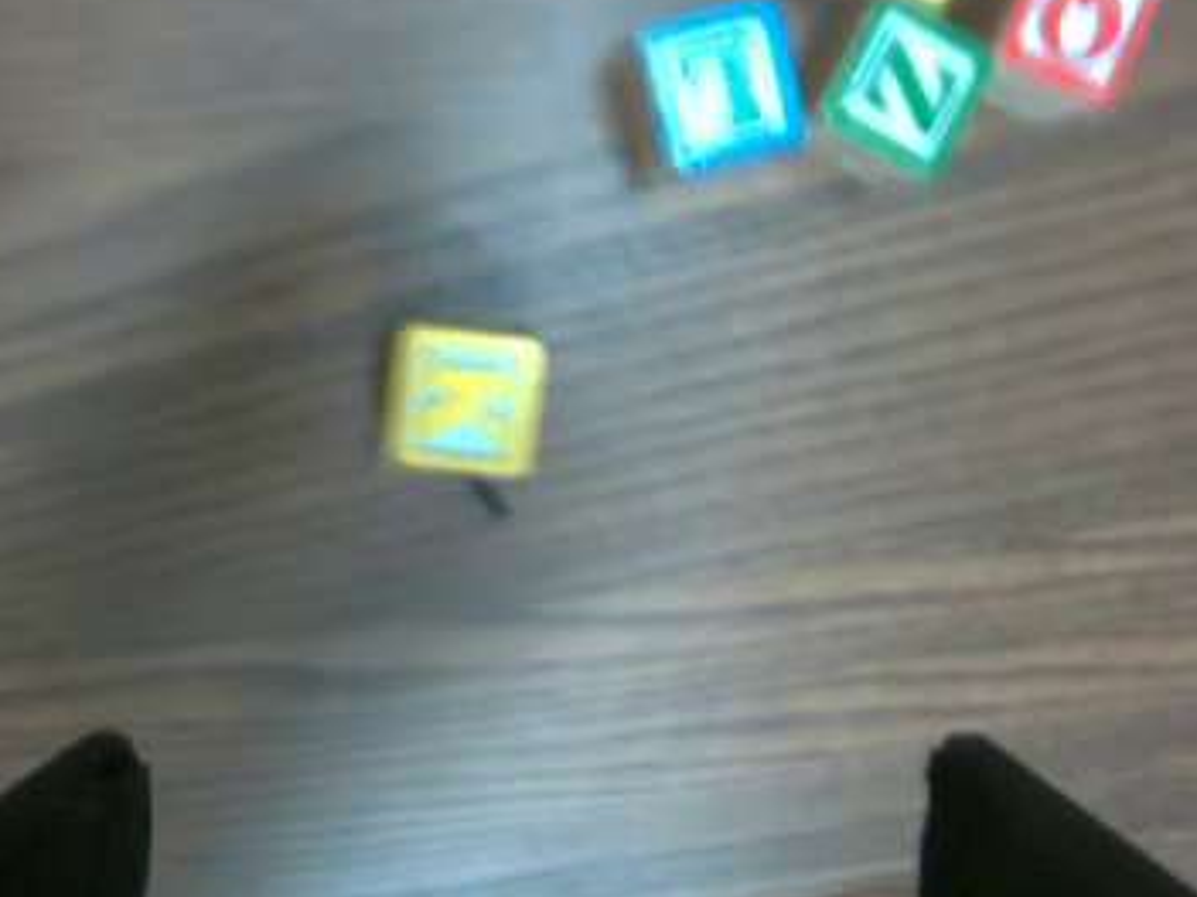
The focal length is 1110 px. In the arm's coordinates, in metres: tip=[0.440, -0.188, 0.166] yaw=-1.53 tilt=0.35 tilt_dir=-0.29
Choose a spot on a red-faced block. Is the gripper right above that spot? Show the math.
Red-faced block: pixel (1086, 1)
Going straight down, the gripper lands at: (434, 476)
Gap right in the picture ~ 0.139 m
Gap up in the picture ~ 0.102 m
Picture right, in the arm's axes = (cos(yaw), sin(yaw)) = (cos(-1.53), sin(-1.53)) = (0.041, -0.999)
Picture up, in the arm's axes = (-sin(yaw), cos(yaw)) = (0.999, 0.041)
Move = gap right * picture right + gap up * picture up = 0.139 * (0.041, -0.999) + 0.102 * (0.999, 0.041) = (0.108, -0.135) m
Goal = tip + move = (0.440, -0.188) + (0.108, -0.135) = (0.548, -0.323) m
Distance to move = sqrt(0.108**2 + (-0.135)**2) = 0.173 m
Lined up (within 0.02 m)? 0.173 >= 0.02, so no
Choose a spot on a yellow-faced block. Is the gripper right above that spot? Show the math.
Yellow-faced block: pixel (465, 387)
Going straight down, the gripper lands at: (434, 476)
Gap right in the picture ~ 0.007 m
Gap up in the picture ~ 0.019 m
Picture right, in the arm's axes = (cos(yaw), sin(yaw)) = (cos(-1.53), sin(-1.53)) = (0.041, -0.999)
Picture up, in the arm's axes = (-sin(yaw), cos(yaw)) = (0.999, 0.041)
Move = gap right * picture right + gap up * picture up = 0.007 * (0.041, -0.999) + 0.019 * (0.999, 0.041) = (0.019, -0.006) m
Goal = tip + move = (0.440, -0.188) + (0.019, -0.006) = (0.459, -0.194) m
Distance to move = sqrt(0.019**2 + (-0.006)**2) = 0.01992 m
Lined up (within 0.02 m)? 0.01992 < 0.02, so yes
